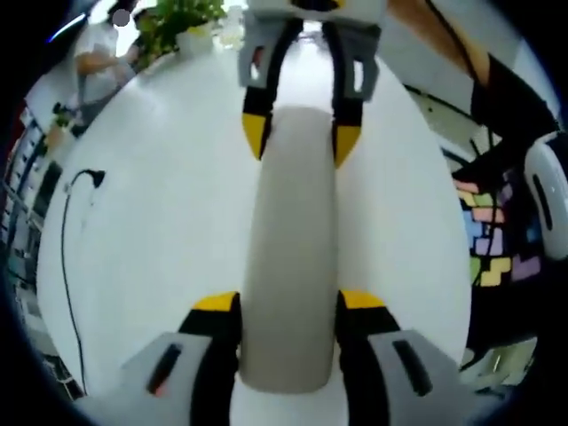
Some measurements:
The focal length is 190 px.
Prompt: Q: distance between the white table @ [151, 231] and the long grey cutlery case @ [293, 248]?
Response: 0.175 m

Prompt: What's the depth to the white table @ [151, 231]?
Response: 0.170 m

Prompt: Report the depth value at pixel [256, 360].
Response: 0.076 m

Prompt: Is pixel [416, 278] set back farther from the camera than the long grey cutlery case @ [293, 248]?
Response: Yes

Prompt: Please identify which of pixel [281, 63] and pixel [411, 265] is nearest the camera.
Response: Pixel [281, 63]

